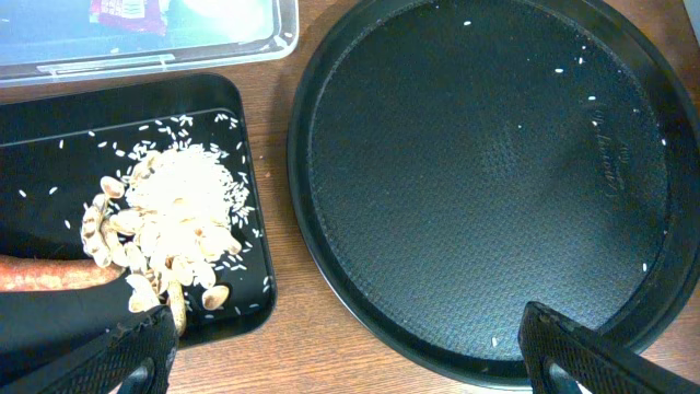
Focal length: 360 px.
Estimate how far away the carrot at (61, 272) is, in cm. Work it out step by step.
Actual size ≈ 2.0 cm
Edges: (61, 261), (61, 290)
Size in pixels = 290 - 261 = 29 px
Depth = focal length · actual size / size in pixels = 360 · 2.0 / 29 = 24.8 cm
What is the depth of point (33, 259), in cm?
24.2
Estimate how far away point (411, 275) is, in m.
0.281
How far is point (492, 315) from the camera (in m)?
0.281
